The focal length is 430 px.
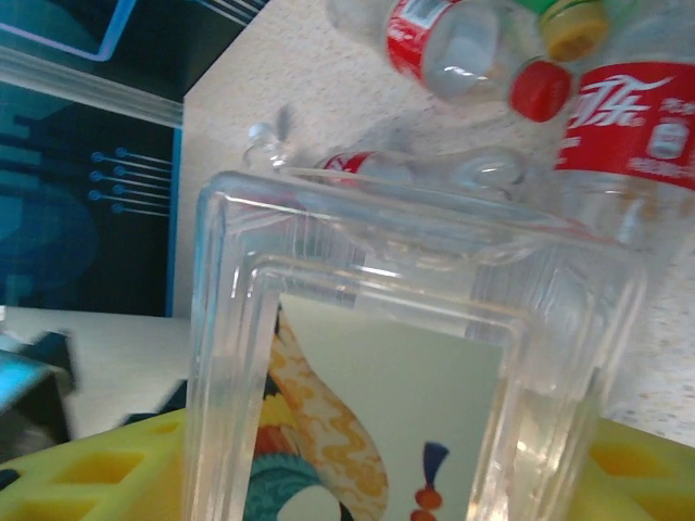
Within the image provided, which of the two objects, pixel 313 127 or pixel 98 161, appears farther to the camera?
pixel 98 161

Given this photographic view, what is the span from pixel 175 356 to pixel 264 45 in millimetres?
436

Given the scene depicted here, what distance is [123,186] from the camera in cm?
80.6

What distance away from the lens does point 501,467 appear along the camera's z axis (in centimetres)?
5.7

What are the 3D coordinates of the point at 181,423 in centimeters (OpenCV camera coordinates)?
(-3.1, 2.9, 7.7)

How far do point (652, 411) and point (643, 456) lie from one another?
0.178m

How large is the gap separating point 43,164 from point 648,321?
0.876m

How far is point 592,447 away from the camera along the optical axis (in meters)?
0.071

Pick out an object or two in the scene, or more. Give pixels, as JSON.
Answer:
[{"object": "square clear bottle", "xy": [369, 271]}]

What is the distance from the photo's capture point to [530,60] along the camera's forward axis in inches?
8.92

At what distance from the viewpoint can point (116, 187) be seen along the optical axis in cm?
79.9

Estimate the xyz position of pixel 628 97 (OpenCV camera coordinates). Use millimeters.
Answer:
(114, -68, 171)

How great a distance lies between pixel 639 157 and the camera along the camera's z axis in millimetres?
170

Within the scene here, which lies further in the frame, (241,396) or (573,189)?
(573,189)

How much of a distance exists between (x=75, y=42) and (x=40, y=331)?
1.584 ft

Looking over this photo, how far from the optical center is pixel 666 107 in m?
0.165

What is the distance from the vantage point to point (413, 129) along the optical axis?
34.7 cm

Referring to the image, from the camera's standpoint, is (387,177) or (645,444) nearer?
(645,444)
